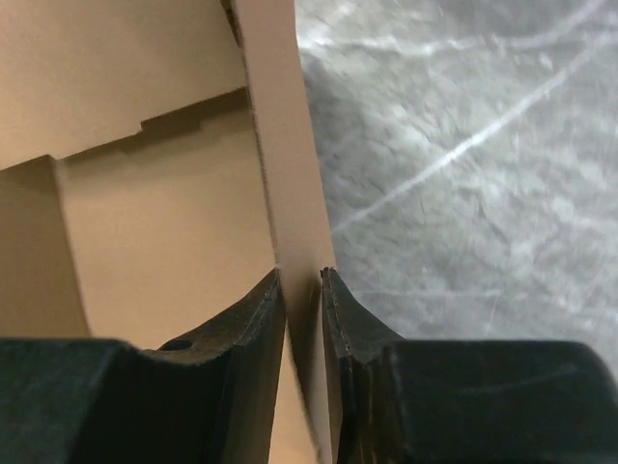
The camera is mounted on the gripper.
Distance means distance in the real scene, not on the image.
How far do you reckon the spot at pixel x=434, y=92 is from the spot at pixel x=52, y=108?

It comes to 19.4 cm.

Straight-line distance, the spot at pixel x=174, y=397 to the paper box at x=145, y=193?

About 20.0 cm.

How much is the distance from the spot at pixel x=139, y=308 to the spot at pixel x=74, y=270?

4.8 cm or so.

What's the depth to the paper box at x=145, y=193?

The depth is 22.0 cm.

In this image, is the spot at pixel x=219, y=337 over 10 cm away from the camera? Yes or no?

no

